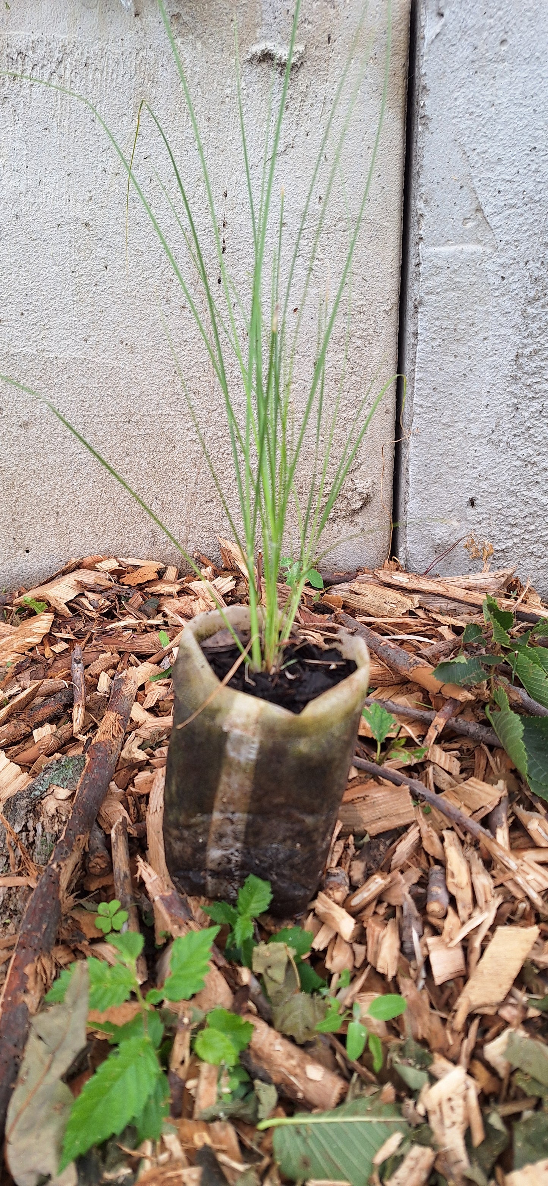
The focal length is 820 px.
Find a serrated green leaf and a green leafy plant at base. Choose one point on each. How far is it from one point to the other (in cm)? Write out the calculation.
Serrated green leaf: at (112, 1096), depth ~ 29.2 cm
Green leafy plant at base: at (129, 1040), depth ~ 30.8 cm
Offset in the image plane ~ 1.2 cm
Depth offset = 30.8 - 29.2 = 1.6 cm
Straight-line distance = sqrt(offset in the image plane**2 + depth offset**2) = sqrt(1.2**2 + 1.6**2) = 2.0 cm
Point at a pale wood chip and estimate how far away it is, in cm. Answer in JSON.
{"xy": [458, 874], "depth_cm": 39.9}
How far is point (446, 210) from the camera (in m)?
0.575
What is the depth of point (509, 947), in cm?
36.3
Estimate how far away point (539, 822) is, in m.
0.427
